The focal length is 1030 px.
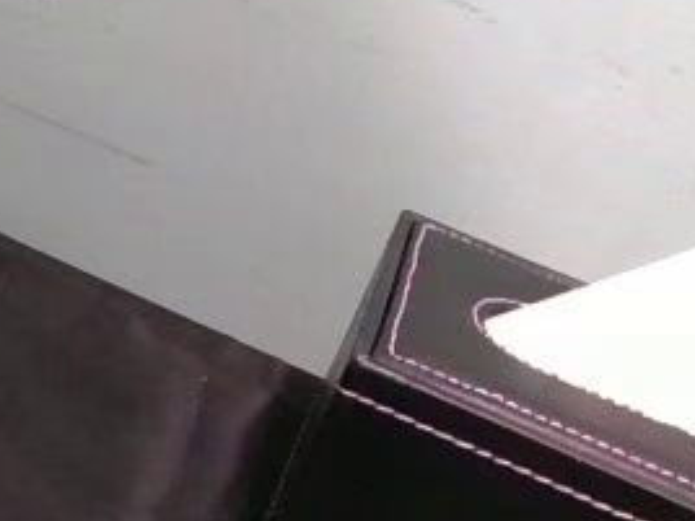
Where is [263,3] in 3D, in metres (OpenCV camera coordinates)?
(-0.055, -0.163, 0.653)

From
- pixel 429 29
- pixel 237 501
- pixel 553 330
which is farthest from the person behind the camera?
pixel 429 29

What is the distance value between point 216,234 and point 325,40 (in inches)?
6.12

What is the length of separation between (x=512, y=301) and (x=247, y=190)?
0.38 metres

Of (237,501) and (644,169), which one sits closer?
(237,501)

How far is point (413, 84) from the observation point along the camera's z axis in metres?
0.65

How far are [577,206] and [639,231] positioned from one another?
0.130ft

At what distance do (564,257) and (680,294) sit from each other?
366 mm

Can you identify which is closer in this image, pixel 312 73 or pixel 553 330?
pixel 553 330

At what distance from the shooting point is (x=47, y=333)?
1.267 ft

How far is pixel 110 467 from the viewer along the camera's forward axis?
331mm

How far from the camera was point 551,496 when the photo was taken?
27.2 centimetres

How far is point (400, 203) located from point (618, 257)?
0.449 ft

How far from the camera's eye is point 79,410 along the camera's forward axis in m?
0.35

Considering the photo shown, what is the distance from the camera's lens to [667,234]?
0.66 metres

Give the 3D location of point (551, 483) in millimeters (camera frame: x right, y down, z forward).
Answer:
(51, 57, 271)

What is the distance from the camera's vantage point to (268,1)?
652mm

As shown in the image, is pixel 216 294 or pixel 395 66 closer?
pixel 395 66

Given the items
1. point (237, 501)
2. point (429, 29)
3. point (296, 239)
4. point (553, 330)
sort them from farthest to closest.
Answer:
point (296, 239) > point (429, 29) > point (237, 501) > point (553, 330)

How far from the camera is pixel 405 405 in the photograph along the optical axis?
0.27 metres

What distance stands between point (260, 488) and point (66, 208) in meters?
0.43

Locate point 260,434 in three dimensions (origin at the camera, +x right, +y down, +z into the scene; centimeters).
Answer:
(-3.3, 6.5, 38.2)

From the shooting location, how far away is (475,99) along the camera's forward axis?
2.138ft
